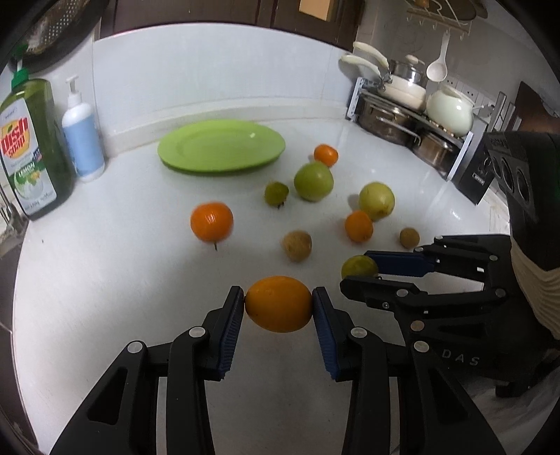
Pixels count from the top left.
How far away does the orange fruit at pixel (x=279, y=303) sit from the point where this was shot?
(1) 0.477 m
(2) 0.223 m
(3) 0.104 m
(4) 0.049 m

3

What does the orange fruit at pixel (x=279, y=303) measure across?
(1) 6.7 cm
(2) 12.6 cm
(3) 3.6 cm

3

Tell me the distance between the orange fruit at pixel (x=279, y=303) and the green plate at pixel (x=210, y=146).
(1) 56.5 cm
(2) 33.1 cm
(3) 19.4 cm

2

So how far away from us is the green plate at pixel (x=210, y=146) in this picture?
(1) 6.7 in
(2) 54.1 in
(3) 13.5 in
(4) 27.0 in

3

